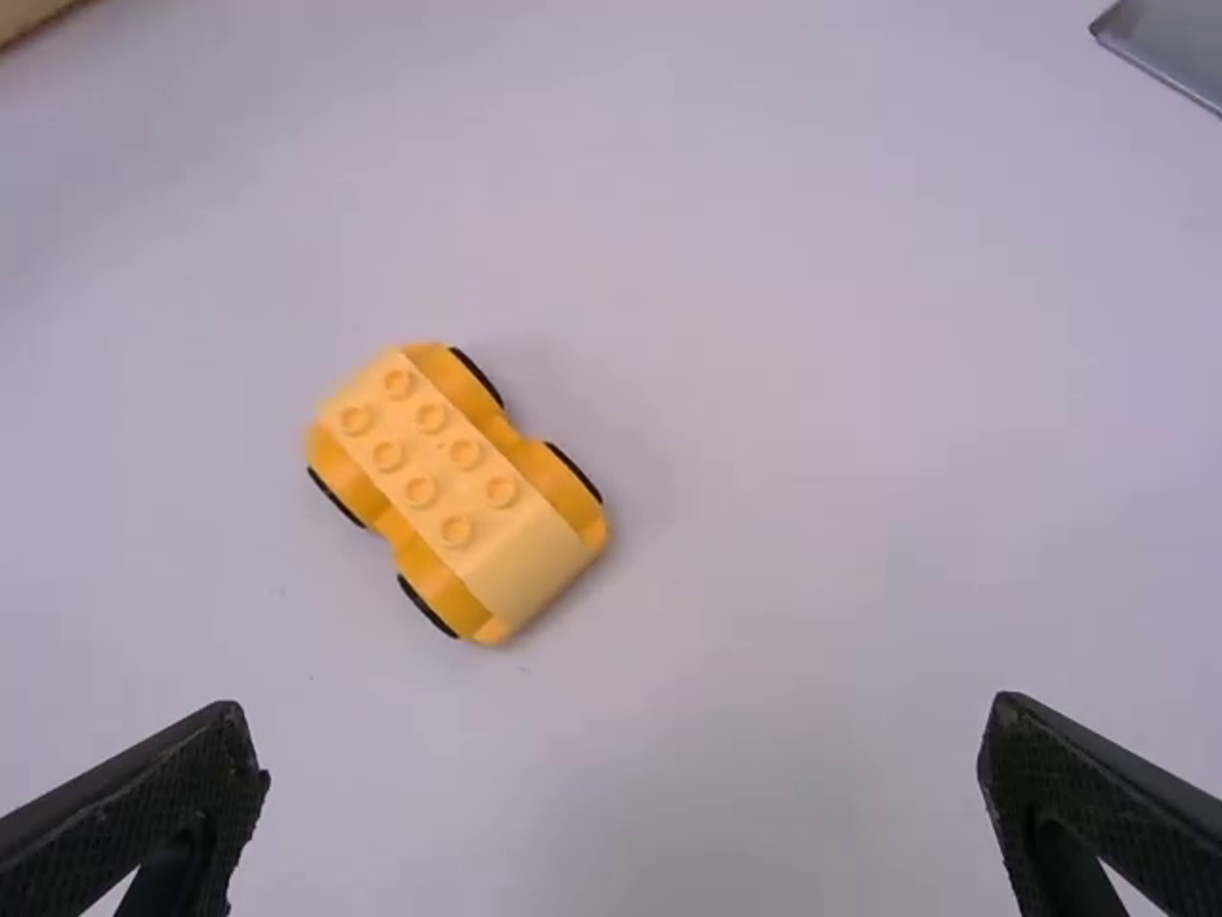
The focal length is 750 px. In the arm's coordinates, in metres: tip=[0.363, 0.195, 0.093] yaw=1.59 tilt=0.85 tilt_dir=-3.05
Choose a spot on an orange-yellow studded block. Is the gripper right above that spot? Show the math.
Orange-yellow studded block: pixel (489, 520)
Going straight down, the gripper lands at: (658, 760)
Error right in the image ≈ -0.043 m
Error up in the image ≈ 0.061 m
Image right, in the arm's axes = (cos(yaw), sin(yaw)) = (cos(1.59), sin(1.59)) = (-0.019, 1.000)
Image up, in the arm's axes = (-sin(yaw), cos(yaw)) = (-1.000, -0.019)
Move = error right × image right + error up × image up = -0.043 × (-0.019, 1.000) + 0.061 × (-1.000, -0.019) = (-0.060, -0.044) m
Target = tip + move = (0.363, 0.195) + (-0.060, -0.044) = (0.303, 0.151) m
Length of the move = √((-0.060)² + (-0.044)²) = 0.074 m
Lined up (within 0.02 m)? 0.074 ≥ 0.02, so no
